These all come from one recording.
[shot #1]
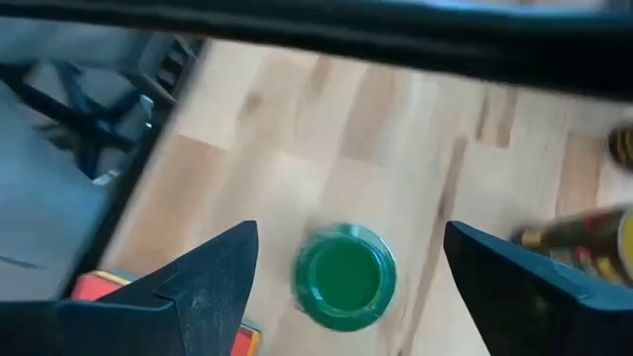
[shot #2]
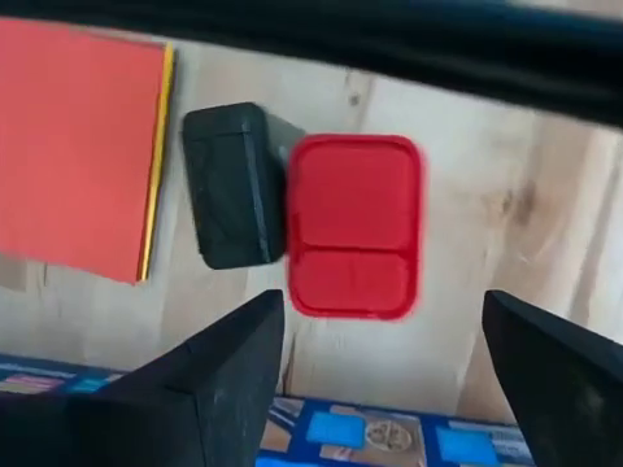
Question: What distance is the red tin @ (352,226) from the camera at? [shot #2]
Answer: 14.2 cm

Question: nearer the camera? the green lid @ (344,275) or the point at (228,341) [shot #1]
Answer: the point at (228,341)

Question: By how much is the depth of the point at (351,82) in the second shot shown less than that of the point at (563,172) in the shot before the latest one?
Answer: 3.8 cm

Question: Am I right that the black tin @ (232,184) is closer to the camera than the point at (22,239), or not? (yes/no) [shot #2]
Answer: yes

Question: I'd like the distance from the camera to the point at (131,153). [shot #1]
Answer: 26.2 cm

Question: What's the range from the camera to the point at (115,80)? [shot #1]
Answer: 27.4 cm

